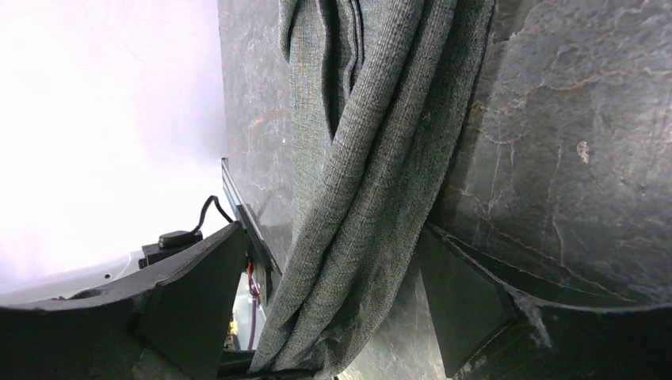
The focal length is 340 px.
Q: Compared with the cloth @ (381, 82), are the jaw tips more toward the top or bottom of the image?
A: bottom
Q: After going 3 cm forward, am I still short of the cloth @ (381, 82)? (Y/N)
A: N
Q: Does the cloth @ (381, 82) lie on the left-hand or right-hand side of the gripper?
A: right
